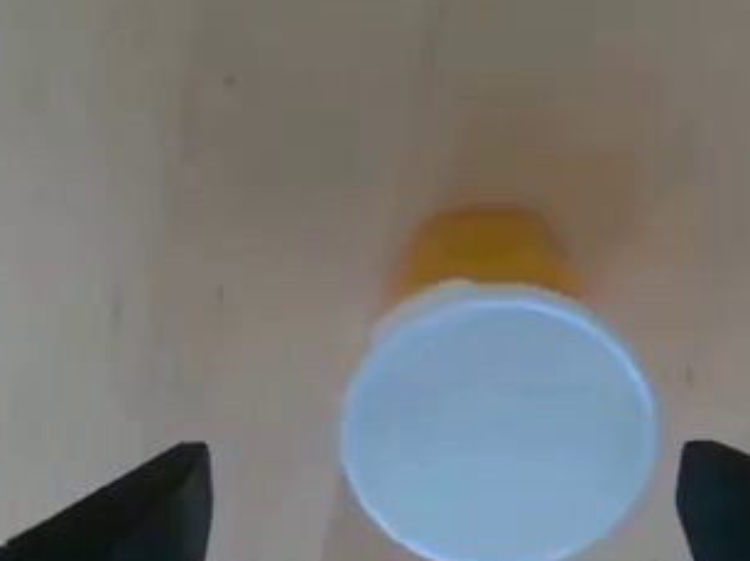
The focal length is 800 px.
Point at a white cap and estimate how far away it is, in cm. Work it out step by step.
Position in the image: (498, 439)
Edges: (341, 417), (654, 441)
Apparent size = √((654 - 341)² + (441 - 417)²) = 314 px
Actual size ≈ 4.4 cm
Distance = focal length · actual size / apparent size = 800 · 4.4 / 314 = 11.2 cm
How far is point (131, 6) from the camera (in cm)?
15.7
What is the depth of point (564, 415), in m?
0.111
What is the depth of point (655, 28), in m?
0.150
